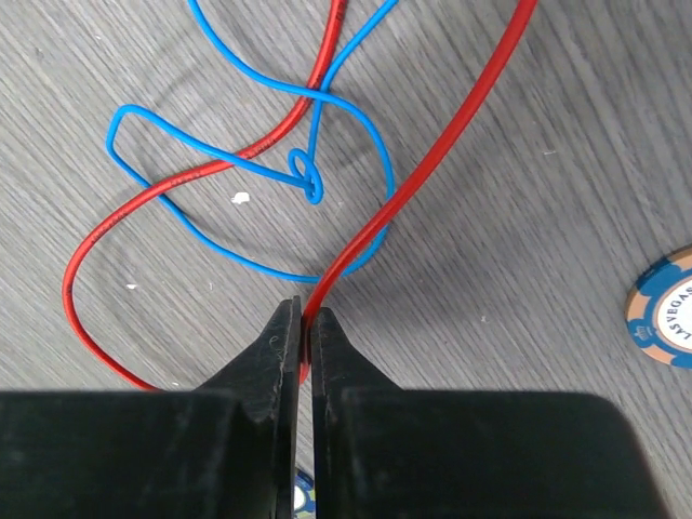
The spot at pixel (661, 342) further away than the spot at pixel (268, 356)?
Yes
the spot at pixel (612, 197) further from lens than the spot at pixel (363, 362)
Yes
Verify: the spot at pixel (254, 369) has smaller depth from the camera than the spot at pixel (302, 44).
Yes
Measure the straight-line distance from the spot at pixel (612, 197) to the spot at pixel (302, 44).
Somewhere around 8.6 cm.
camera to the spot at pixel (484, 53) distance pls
10.9 cm.
